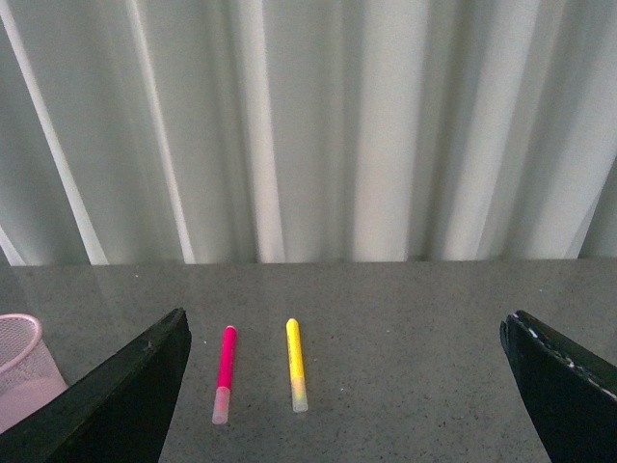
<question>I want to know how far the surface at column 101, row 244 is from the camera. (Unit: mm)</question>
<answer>641 millimetres from the camera.</answer>
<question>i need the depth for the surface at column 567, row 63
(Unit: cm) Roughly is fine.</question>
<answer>The depth is 54 centimetres.</answer>
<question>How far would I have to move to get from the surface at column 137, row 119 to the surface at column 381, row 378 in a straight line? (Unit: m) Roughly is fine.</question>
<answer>0.51 metres or so.</answer>
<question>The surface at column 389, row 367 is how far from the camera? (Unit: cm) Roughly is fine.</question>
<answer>The surface at column 389, row 367 sits about 45 centimetres away.</answer>
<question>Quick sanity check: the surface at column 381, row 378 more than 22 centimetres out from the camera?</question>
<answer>Yes</answer>
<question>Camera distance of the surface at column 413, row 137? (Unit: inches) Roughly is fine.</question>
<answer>It's 22 inches away.</answer>
